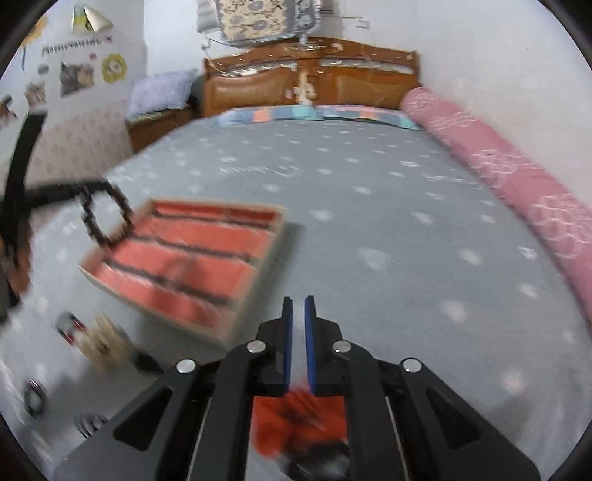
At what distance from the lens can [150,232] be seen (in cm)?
38.9

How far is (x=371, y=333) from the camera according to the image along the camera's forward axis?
0.754ft

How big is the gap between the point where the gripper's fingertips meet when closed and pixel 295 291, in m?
0.157

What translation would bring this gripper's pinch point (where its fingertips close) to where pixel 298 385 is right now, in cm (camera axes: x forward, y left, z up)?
(6.1, 0.0, -10.1)

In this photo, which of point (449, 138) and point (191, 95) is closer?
point (449, 138)

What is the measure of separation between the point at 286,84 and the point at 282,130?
30.90 inches

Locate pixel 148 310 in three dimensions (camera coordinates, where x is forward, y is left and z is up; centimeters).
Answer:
(23.0, 18.4, -8.4)

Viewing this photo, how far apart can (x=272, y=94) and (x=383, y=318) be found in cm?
175.0

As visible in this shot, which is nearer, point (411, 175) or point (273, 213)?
point (273, 213)

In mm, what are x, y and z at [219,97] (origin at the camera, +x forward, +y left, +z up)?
(1515, 630, 1189)

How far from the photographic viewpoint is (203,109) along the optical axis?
160.1 cm

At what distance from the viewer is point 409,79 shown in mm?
1289

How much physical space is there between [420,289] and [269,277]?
0.672 ft

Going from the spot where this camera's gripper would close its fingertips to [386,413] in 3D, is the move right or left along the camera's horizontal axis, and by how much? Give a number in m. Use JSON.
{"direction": "right", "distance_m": 0.019}

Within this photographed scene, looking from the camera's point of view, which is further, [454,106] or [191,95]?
[191,95]

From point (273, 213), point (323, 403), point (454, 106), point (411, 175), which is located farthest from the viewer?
point (454, 106)

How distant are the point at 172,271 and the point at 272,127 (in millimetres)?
1021

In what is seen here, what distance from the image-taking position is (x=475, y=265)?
0.956 feet

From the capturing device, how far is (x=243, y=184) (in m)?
0.532

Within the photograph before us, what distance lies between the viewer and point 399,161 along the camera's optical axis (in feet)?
2.151

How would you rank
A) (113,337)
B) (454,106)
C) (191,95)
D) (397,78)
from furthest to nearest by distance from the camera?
1. (191,95)
2. (397,78)
3. (454,106)
4. (113,337)

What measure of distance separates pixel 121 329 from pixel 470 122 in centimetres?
140.5

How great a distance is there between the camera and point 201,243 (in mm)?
358

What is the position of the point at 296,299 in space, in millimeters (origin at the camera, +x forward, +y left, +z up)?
(275, 0, -69)

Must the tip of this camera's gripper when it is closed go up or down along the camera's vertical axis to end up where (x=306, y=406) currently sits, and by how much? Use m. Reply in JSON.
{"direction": "down", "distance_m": 0.092}

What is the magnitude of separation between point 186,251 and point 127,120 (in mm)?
2051

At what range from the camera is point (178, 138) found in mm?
1089
